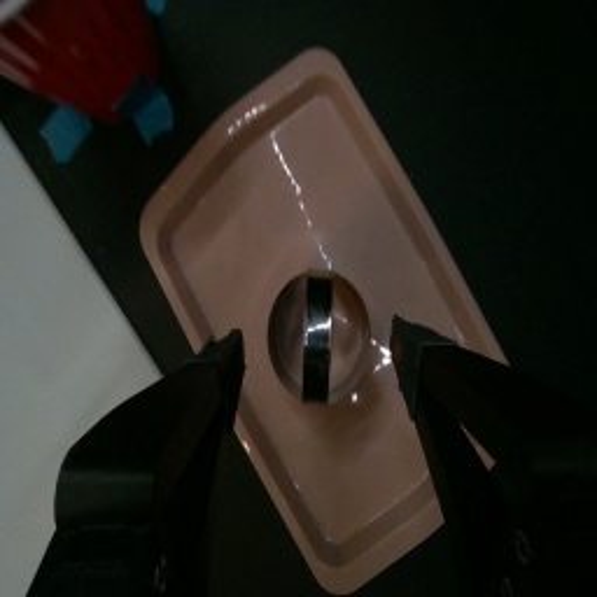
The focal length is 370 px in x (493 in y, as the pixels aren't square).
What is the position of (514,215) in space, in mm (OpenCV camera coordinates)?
(131, -37, 222)

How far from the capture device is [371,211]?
22.4cm

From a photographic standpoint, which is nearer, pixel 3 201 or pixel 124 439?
pixel 124 439

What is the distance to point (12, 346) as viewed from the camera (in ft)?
0.733

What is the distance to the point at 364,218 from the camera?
0.224m

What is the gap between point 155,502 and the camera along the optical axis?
70mm

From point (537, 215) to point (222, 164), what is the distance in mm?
195

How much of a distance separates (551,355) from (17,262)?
329 millimetres

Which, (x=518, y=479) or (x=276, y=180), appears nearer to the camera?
(x=518, y=479)

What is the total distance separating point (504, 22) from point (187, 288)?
0.777 feet

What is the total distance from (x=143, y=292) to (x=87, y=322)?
36 mm

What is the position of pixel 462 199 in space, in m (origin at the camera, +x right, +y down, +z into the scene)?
(0.100, -0.045, 0.224)

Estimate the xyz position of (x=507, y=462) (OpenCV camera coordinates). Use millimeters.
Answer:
(44, 27, 77)

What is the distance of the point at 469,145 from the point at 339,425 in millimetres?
152

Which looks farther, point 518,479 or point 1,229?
point 1,229

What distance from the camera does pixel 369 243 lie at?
0.734 ft

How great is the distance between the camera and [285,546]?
21.5cm

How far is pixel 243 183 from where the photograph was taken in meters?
0.229

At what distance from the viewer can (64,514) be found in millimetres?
70

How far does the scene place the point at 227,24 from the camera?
0.777 ft

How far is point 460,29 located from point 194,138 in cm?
17.7
